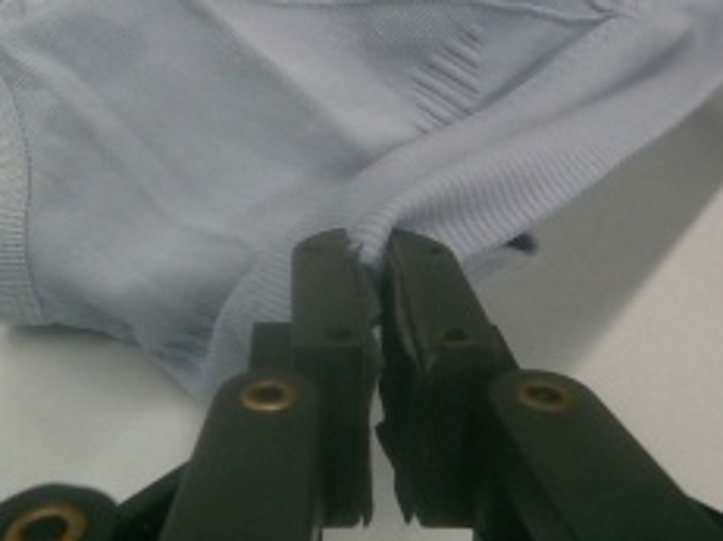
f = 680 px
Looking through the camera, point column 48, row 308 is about 6 in away.
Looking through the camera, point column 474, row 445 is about 3 in away.
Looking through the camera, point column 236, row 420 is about 3 in away.
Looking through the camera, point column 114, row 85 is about 7 in away.
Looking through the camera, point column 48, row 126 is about 6 in away.
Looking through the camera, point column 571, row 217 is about 9 in away.
